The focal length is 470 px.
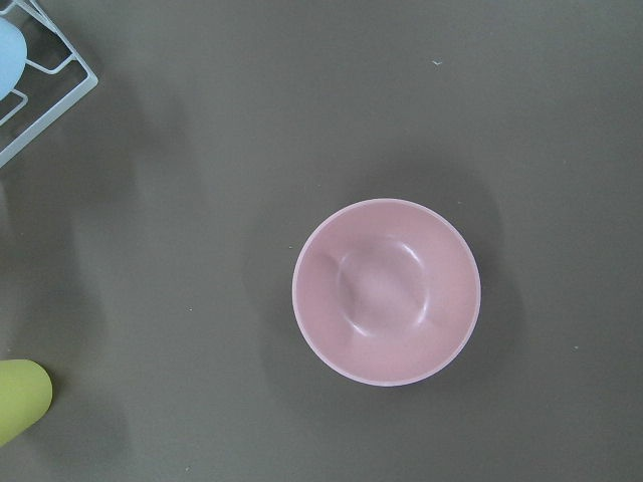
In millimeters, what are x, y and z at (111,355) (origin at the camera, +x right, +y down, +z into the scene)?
(-182, 97, 404)

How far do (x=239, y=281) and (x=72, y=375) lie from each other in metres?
0.168

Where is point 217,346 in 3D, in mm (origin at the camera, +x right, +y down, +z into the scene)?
(-89, 88, 397)

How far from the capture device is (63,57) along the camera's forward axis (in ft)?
1.377

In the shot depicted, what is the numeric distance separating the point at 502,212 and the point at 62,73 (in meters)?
0.404

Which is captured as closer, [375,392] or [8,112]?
[375,392]

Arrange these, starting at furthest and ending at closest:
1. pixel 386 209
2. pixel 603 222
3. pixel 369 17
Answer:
pixel 369 17, pixel 603 222, pixel 386 209

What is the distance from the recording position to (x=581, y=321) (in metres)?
0.376

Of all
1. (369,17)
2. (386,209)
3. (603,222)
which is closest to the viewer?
(386,209)

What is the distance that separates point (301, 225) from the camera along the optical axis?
1.306 feet

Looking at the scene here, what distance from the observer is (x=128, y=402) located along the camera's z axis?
40.0cm

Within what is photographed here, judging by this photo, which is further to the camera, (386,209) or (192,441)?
(192,441)

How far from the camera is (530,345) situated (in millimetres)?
378

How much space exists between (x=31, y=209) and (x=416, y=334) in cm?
35.3

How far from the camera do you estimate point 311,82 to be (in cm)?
40.4

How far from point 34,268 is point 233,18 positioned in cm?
28.3

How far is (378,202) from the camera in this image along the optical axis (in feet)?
1.118

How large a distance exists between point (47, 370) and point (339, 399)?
0.838 ft

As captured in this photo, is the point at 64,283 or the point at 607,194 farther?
the point at 64,283

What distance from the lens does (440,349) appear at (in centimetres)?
34.3

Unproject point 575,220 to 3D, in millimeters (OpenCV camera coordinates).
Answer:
(206, -19, 381)

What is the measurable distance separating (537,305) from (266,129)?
269mm

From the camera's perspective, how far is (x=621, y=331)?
373 millimetres
